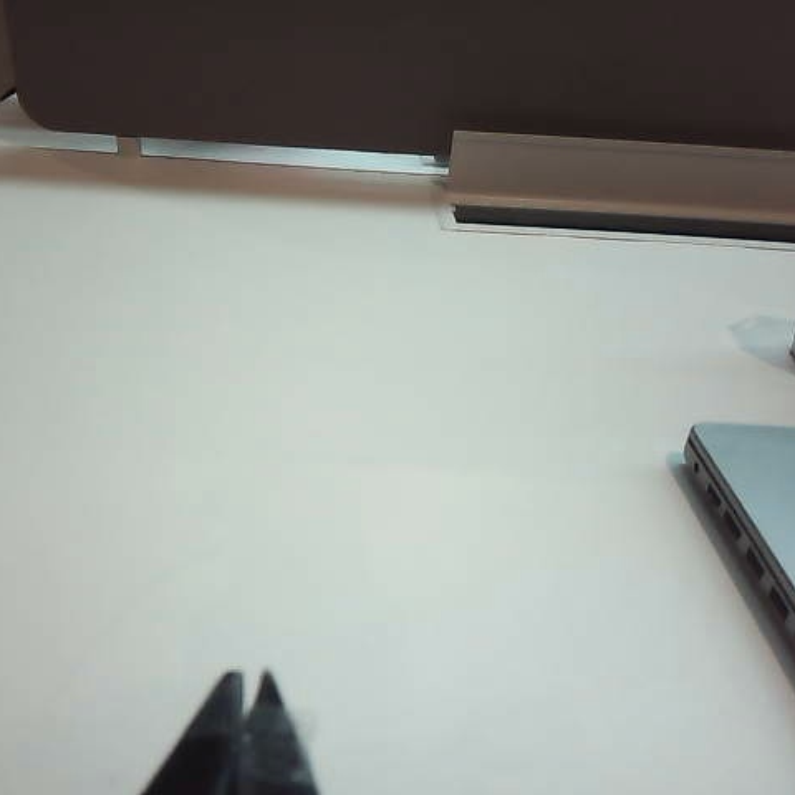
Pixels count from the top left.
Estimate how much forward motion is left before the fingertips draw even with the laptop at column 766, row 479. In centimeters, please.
20.9 centimeters.
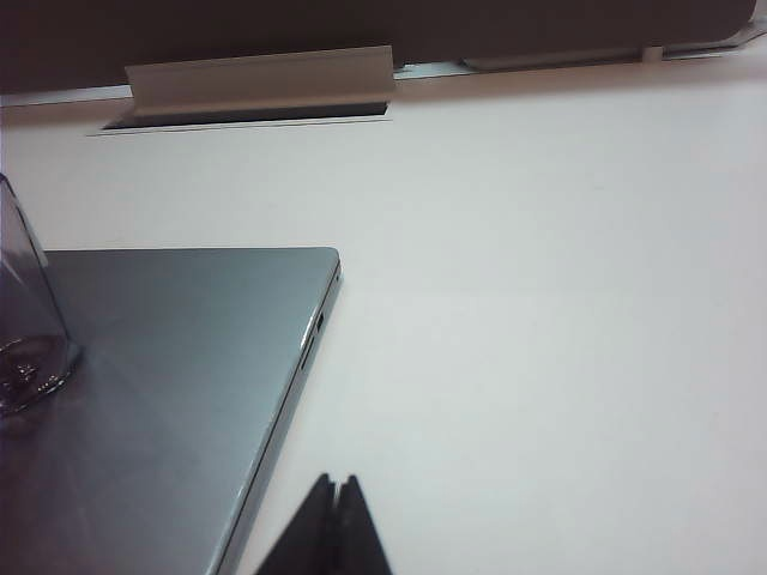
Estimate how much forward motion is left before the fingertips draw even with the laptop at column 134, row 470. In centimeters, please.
9.3 centimeters.
